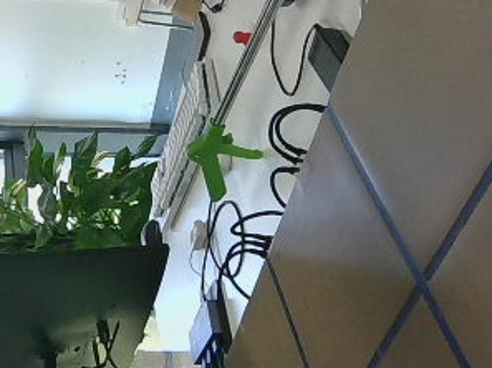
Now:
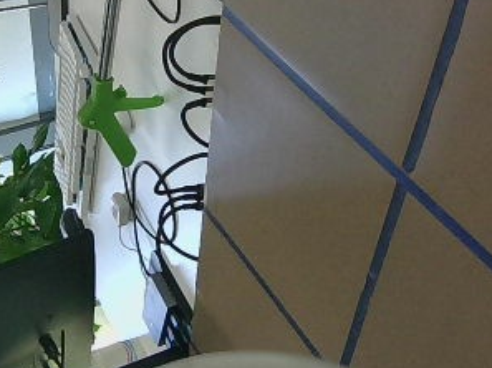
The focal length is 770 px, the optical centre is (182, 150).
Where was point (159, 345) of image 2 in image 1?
[196, 363]
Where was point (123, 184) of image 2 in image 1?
[207, 215]
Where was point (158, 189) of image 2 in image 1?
[234, 229]
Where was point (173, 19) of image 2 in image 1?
[289, 92]
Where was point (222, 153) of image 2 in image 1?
[294, 217]
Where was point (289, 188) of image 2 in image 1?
[336, 262]
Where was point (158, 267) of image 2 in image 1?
[214, 295]
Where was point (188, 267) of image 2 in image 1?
[239, 303]
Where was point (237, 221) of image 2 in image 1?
[290, 276]
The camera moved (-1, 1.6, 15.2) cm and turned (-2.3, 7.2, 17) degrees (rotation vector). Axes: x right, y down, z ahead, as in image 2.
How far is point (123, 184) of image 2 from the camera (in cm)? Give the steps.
Same point in image 1: (207, 215)
Lens distortion: small
Without the rotation = (207, 215) rotated by (2.3, -7.2, -17) degrees = (125, 189)
Parallax in y = 189 - 184 = 5 px, too small to triangulate
Depth ~ 127.1 cm
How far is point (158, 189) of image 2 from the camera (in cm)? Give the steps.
Same point in image 1: (234, 229)
Lens distortion: small
Without the rotation = (234, 229) rotated by (2.3, -7.2, -17) degrees = (155, 194)
Parallax in y = 194 - 189 = 5 px, too small to triangulate
Depth ~ 88.7 cm
